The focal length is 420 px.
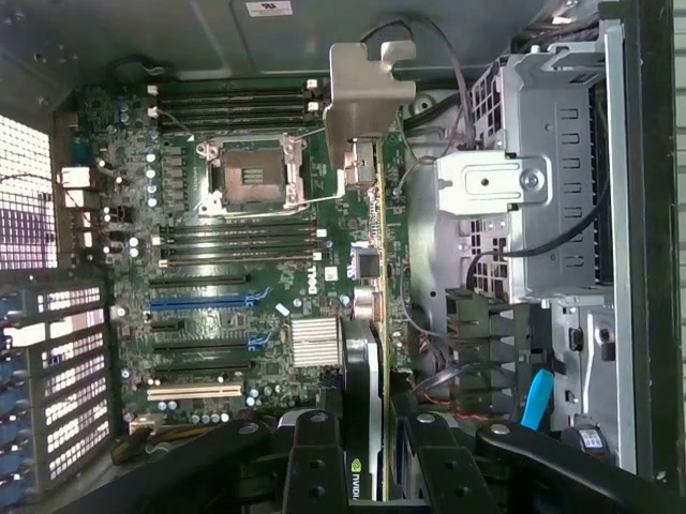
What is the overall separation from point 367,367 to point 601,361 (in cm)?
24.0

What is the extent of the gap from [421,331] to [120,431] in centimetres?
29.8

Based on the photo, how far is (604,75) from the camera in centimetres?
30.2

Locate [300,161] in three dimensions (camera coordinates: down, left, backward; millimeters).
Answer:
(-92, 37, -382)

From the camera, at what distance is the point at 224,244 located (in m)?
0.392

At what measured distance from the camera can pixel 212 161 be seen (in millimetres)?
390

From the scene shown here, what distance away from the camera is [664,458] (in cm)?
25.9

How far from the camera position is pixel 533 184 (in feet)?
1.062

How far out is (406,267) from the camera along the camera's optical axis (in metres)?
0.398

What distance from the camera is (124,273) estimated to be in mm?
392

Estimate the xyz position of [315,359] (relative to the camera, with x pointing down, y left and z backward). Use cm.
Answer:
(9.1, 2.5, -39.5)

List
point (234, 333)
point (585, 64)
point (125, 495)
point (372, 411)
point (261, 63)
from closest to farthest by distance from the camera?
point (125, 495), point (372, 411), point (585, 64), point (261, 63), point (234, 333)

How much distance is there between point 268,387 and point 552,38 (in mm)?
369

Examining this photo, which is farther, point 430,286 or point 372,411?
point 430,286

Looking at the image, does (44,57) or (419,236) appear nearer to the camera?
(44,57)

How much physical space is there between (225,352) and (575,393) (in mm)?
298

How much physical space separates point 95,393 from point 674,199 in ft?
1.500

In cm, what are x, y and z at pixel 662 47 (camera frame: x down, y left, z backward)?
(-13.0, -19.4, -25.2)

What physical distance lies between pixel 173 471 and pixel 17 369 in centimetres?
27.6

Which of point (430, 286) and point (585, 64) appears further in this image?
point (430, 286)

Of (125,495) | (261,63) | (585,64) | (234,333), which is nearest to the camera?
(125,495)

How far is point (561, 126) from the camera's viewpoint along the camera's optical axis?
32.4cm

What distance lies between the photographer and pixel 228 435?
9.7cm
